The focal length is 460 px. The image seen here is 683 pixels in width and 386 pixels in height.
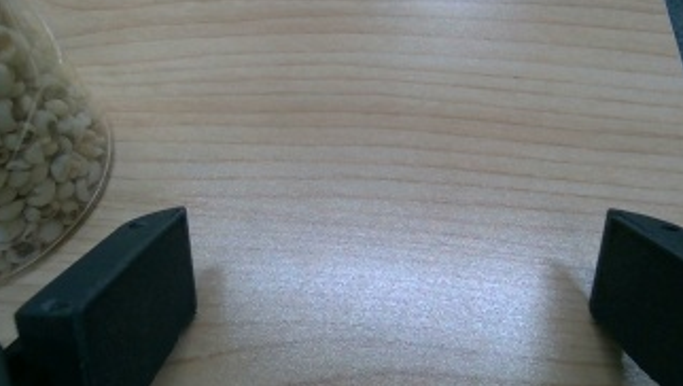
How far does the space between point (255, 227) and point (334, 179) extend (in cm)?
2.3

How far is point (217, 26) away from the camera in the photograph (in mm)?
143

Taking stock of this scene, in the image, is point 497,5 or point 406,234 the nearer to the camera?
point 406,234

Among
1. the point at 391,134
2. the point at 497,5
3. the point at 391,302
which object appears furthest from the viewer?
the point at 497,5

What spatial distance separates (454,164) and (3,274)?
4.18 inches

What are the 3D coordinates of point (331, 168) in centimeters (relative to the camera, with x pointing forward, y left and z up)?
(11.6, 0.2, 0.6)

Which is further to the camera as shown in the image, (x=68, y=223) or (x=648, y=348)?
(x=68, y=223)

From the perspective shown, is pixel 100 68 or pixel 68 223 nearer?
pixel 68 223

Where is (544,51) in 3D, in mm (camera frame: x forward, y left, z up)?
(135, -60, 41)

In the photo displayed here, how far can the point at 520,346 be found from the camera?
0.308ft

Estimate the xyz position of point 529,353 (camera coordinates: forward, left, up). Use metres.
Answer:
(0.093, -0.039, -0.033)

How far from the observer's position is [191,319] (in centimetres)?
9.8

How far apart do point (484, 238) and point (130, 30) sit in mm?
120

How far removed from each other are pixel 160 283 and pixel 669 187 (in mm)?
118

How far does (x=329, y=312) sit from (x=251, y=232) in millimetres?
27

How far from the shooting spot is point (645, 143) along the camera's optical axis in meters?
0.12

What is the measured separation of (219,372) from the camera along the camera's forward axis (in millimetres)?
93

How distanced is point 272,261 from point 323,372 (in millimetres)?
27

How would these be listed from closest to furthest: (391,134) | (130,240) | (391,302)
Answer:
1. (130,240)
2. (391,302)
3. (391,134)

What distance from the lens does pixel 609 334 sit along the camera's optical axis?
9.5 cm

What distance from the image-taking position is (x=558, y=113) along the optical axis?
0.405 feet

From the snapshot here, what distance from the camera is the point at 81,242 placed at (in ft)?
0.35

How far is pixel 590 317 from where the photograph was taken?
0.317 ft
